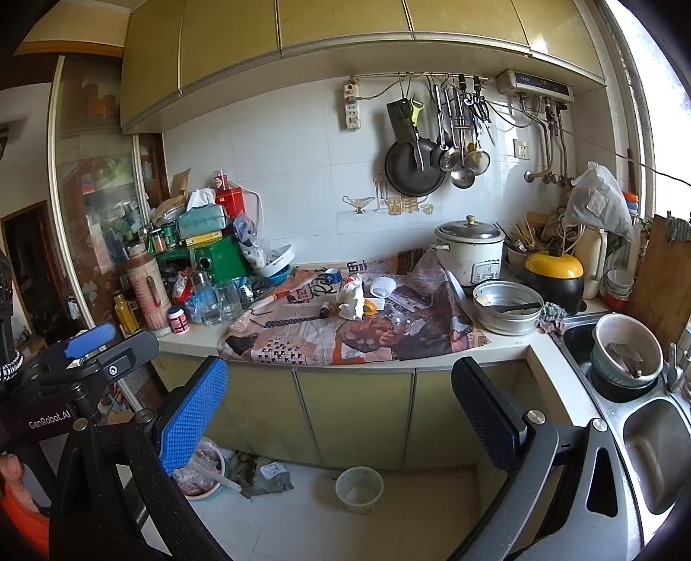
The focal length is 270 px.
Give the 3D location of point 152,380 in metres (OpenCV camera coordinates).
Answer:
(-0.844, 0.428, 0.906)

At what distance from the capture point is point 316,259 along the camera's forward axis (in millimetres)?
1066

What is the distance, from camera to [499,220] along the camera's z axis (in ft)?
2.977

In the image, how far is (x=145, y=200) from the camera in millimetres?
890

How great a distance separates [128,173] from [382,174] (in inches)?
42.18

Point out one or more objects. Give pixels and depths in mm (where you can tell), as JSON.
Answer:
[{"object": "newspaper-covered counter", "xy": [190, 338], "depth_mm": 726}, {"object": "sink", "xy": [659, 458]}, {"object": "small bucket", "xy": [359, 489], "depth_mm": 805}]

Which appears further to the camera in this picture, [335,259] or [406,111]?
[335,259]

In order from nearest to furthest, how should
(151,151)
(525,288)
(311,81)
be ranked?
(525,288) < (311,81) < (151,151)

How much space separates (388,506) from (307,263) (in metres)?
1.058

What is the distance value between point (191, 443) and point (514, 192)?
1152mm

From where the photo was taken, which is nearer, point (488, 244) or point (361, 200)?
point (488, 244)

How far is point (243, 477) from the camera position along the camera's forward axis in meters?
0.813

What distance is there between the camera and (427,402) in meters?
0.671

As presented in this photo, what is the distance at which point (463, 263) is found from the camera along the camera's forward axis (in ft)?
2.386

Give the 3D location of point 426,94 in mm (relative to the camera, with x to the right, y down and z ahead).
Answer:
(306, -678, 725)

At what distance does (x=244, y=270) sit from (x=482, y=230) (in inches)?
34.23

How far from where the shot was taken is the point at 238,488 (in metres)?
0.754

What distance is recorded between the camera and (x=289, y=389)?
70.9cm
